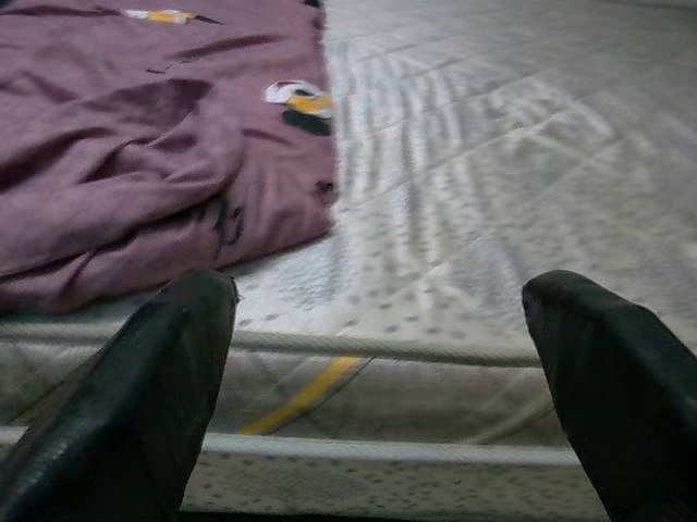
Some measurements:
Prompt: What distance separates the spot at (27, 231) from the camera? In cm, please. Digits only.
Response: 24.2

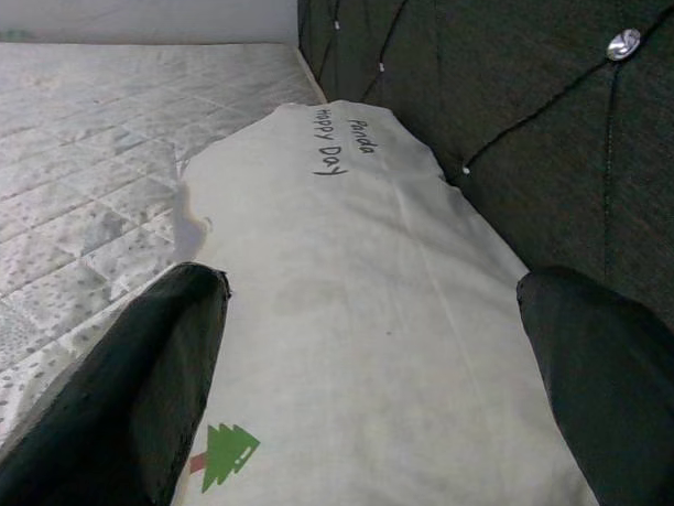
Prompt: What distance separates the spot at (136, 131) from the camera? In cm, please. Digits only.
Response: 83.0

